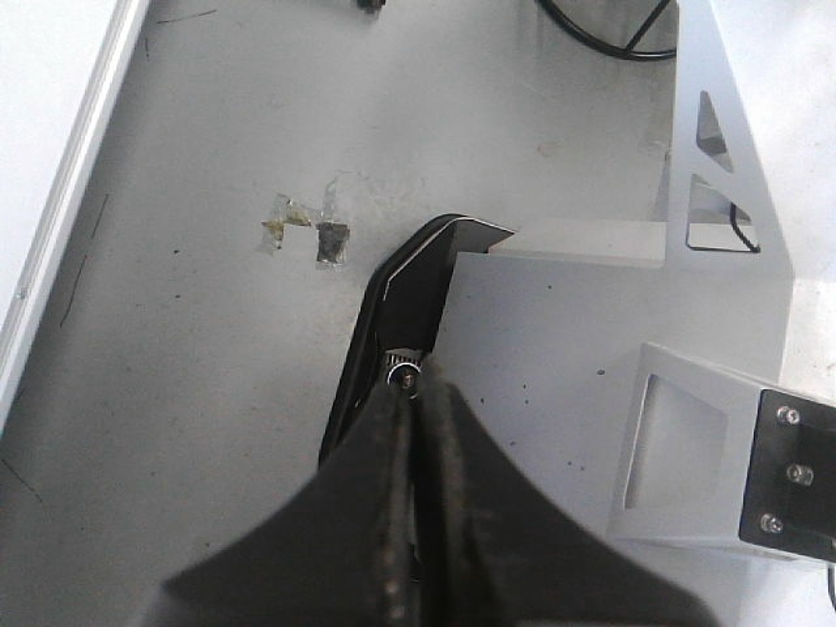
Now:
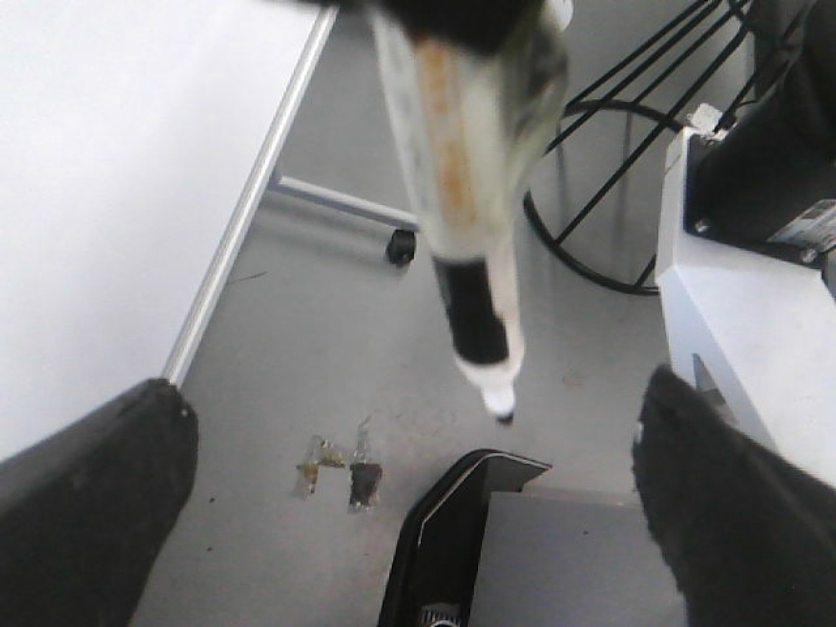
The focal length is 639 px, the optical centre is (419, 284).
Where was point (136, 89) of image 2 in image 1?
out of view
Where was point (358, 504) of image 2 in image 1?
[325, 261]
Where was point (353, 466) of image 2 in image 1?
[320, 226]
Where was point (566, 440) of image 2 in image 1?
[534, 209]
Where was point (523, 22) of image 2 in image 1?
moved
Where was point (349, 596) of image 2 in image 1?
[317, 342]
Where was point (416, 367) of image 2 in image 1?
[386, 128]
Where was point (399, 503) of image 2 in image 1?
[365, 262]
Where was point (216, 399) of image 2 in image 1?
[172, 149]
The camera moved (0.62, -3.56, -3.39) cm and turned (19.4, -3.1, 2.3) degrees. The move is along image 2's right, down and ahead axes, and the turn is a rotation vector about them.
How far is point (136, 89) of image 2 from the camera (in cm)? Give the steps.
Same point in image 1: out of view, so can't triangulate
Depth by eye ≈ 36.9 cm
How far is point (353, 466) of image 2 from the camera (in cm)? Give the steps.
Same point in image 1: (320, 226)
Lens distortion: small
Corrected for the turn = (320, 226) rotated by (-19.4, 3.1, -2.3) degrees = (355, 449)
Disparity in y = 449 − 466 = -17 px
Pixels from centre = 449 − 284 = 165 px
Depth = (focal length × move down − pixels from centre × move ahead) / disparity = (639 × (-3.56) − 165 × (-3.39)) / (-17) = (-2274.84 − (-559.35)) / (-17) = -1715.49 / (-17) = 100.9 cm
